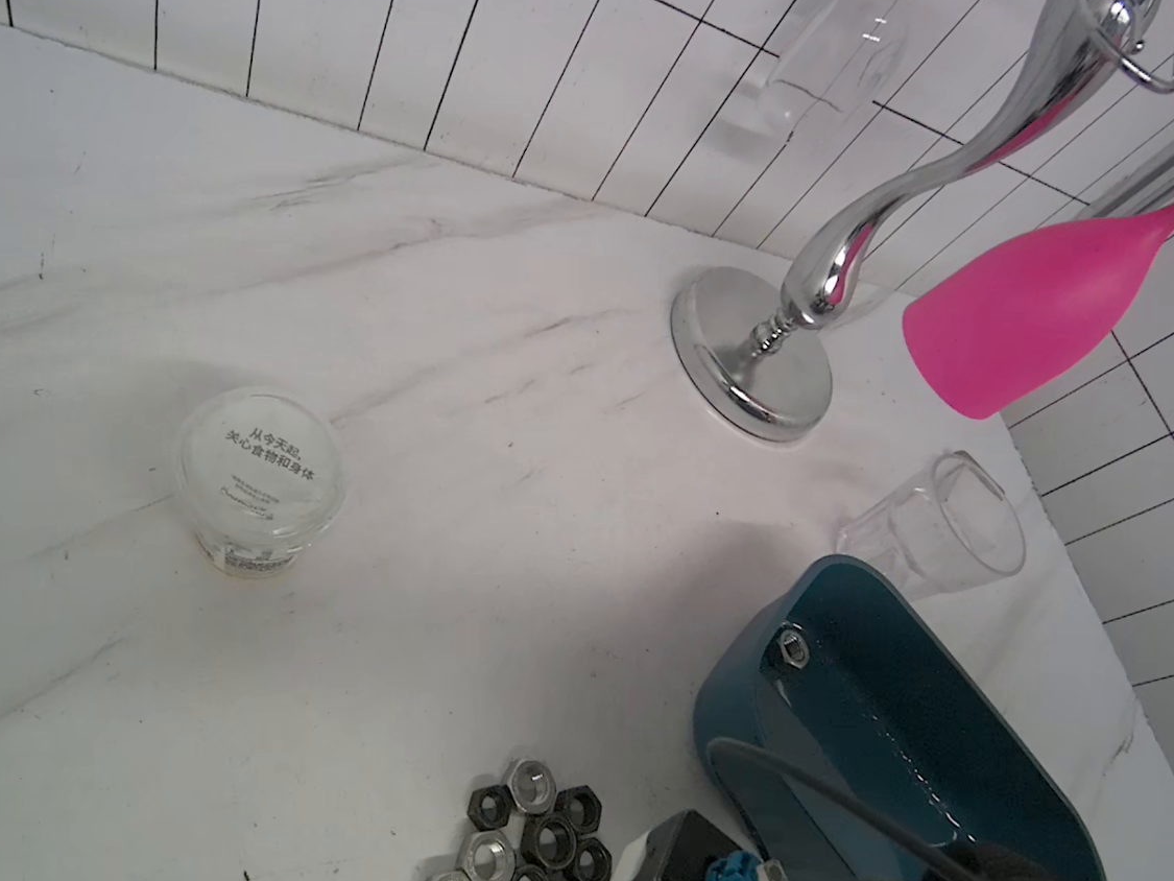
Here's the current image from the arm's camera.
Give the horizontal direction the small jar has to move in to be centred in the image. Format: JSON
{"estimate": "right"}
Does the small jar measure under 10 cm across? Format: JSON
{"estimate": true}
